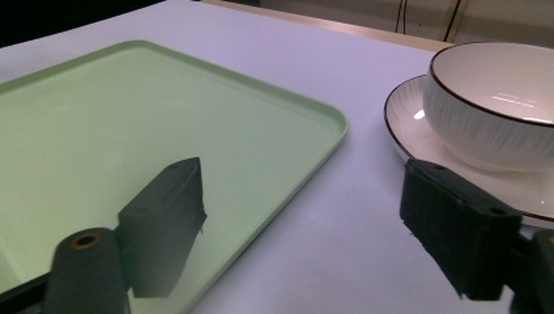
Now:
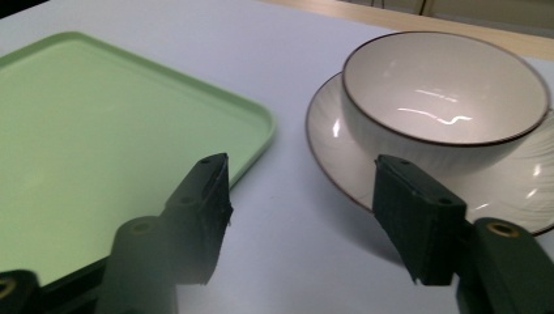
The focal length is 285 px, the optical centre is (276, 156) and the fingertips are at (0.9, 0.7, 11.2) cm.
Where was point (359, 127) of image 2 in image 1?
[454, 118]
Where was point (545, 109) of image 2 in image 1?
out of view
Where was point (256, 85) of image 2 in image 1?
[321, 93]
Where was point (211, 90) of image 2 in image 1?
[280, 95]
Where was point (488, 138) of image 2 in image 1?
out of view
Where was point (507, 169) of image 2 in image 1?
out of view
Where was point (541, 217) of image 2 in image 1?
out of view
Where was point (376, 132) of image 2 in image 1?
[477, 118]
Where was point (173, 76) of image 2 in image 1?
[241, 81]
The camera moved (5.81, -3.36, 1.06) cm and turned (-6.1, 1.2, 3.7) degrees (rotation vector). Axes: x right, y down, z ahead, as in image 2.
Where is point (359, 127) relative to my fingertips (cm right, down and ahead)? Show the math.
Match in image 1: (454, 118)
Lens distortion: small
Corrected for the turn = (454, 118) rotated by (6.1, -1.2, -3.7) degrees = (446, 76)
Shift in x = 446 - 359 = 87 px
Pixels from centre = 446 - 276 = 170 px
Depth = (focal length · move right - pixels from centre · move ahead) / shift = (285 · 5.81 - 170 · 1.06) / 87 = (1655.85 - 180.2) / 87 = 1475.65 / 87 = 17.0 cm
Right of the camera = (x - centre x) · depth / focal length = (359 - 276) · 17.0 / 285 = 5.0 cm
Down from the camera = (y - centre y) · depth / focal length = (127 - 156) · 17.0 / 285 = -1.7 cm
Offset = (right, down, depth) - fingertips = (5.0, -1.7, 17.0) - (0.9, 0.7, 11.2) = (4.1, -2.4, 5.8) cm
Would the fingertips close on that exact spot? no
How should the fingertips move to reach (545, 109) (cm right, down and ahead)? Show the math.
Match in image 1: out of view, so can't triangulate
Depth by eye ≈ 15.5 cm
Right of the camera ≈ 14.8 cm
Down from the camera ≈ -2.6 cm
Offset = (right, down, depth) - fingertips = (14.8, -2.6, 15.5) - (0.9, 0.7, 11.2) = (13.9, -3.3, 4.3) cm
Would the fingertips close on that exact spot? no
